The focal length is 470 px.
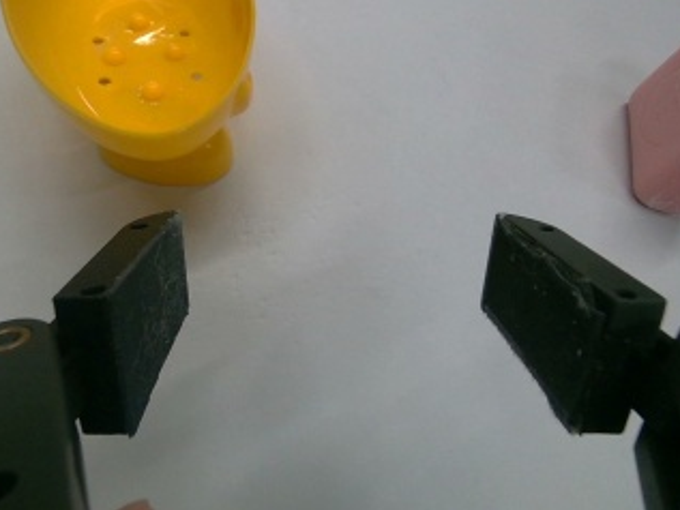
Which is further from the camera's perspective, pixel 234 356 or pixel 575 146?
pixel 575 146

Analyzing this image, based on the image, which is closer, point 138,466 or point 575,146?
point 138,466

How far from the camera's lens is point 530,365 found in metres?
0.10

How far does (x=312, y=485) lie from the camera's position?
13.7cm

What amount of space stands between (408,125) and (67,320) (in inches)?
6.87

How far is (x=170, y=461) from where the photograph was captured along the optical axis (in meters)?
0.13

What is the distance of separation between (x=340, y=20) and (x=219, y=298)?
0.16 m

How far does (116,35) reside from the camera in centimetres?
16.6

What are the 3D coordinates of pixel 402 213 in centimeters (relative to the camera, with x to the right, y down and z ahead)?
(2.5, -1.7, 18.9)

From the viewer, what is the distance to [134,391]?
0.259 feet

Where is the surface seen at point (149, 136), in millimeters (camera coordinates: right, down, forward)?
(-51, -32, 121)

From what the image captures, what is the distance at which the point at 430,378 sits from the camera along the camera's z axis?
0.528 ft

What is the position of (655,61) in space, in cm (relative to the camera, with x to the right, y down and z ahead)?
(18.4, -11.4, 28.5)

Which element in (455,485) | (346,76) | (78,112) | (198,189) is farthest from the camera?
(346,76)

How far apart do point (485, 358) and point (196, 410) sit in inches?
3.96

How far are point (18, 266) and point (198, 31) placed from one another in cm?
10.9

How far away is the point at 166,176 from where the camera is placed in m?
0.16

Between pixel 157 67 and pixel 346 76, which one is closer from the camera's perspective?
pixel 157 67

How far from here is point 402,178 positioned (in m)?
0.20

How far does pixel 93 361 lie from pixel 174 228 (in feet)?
0.12

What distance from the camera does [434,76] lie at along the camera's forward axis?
233 mm

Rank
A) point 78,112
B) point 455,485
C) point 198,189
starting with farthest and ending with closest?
1. point 198,189
2. point 455,485
3. point 78,112

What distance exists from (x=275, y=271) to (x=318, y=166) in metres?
0.05
